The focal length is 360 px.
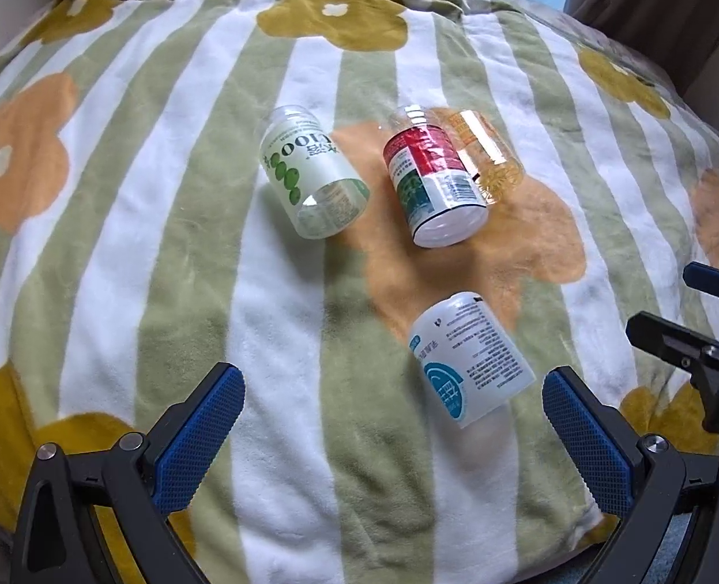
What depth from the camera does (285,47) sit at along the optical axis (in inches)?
15.25

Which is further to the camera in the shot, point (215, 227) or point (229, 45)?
point (229, 45)

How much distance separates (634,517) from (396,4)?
2.182 ft

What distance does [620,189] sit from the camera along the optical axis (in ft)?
1.192

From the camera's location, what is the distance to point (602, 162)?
38.5 centimetres

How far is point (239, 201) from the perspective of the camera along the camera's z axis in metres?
0.287

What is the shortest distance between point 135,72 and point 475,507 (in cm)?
58.7

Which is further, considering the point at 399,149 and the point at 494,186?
the point at 494,186

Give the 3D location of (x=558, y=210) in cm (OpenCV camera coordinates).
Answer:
(20.9, -8.4, 32.4)

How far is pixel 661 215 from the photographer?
0.352 metres

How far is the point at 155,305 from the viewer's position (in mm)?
233

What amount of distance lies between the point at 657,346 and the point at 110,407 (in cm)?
32.5

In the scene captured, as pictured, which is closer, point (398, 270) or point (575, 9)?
point (398, 270)

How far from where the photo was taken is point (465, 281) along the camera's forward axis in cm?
28.1

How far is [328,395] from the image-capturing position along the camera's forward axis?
232 mm

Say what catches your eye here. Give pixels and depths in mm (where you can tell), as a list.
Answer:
- blanket (106, 271): 237 mm
- red-label cup (435, 181): 256 mm
- clear orange cup (484, 153)
- green-label cup (312, 173): 236 mm

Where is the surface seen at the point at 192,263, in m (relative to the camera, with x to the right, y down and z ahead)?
(-0.131, -0.020, 0.255)

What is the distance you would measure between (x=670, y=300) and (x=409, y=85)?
1.363 ft
